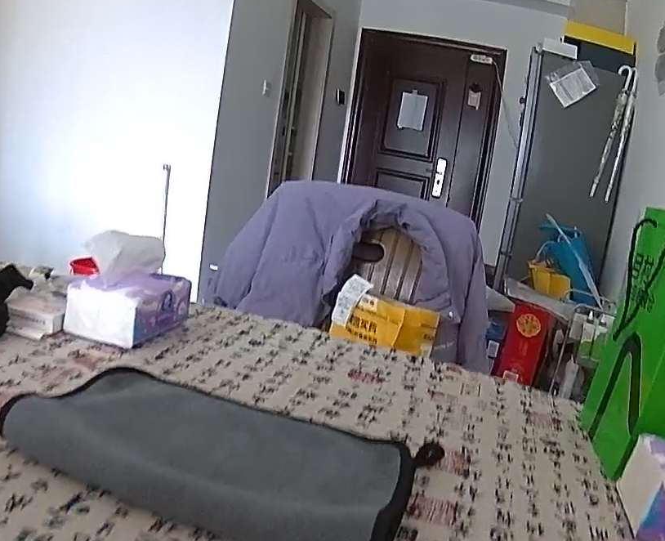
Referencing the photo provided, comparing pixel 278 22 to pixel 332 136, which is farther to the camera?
pixel 332 136

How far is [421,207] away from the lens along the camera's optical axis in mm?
1230

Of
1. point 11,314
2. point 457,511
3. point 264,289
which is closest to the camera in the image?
point 457,511

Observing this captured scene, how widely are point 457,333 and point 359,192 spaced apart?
360 mm

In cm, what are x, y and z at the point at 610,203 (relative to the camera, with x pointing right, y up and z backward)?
(147.6, 41.8, -300.0)

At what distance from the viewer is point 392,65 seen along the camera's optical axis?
4995 millimetres

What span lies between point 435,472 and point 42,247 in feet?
11.413

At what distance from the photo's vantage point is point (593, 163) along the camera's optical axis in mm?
2999

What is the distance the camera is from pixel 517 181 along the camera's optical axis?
3.169m

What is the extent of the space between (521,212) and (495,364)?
1.347 metres

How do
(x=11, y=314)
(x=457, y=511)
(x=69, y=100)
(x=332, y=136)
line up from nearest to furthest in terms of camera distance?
(x=457, y=511) → (x=11, y=314) → (x=69, y=100) → (x=332, y=136)

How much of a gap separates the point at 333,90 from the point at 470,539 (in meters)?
4.674

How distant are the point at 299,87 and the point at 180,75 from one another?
1.478m

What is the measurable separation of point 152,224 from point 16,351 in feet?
8.875

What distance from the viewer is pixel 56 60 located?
3196 millimetres

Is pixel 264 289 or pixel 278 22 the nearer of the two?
pixel 264 289

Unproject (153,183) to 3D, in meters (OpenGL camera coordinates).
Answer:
(-0.938, 0.491, -3.153)

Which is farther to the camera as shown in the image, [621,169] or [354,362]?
[621,169]

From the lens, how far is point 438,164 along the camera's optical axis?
5.038m

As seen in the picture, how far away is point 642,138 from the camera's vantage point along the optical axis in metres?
2.562

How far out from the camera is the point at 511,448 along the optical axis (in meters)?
0.577

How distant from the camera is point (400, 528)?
40.2 centimetres

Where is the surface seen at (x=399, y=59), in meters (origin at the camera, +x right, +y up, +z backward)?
(0.604, 1.824, -4.975)
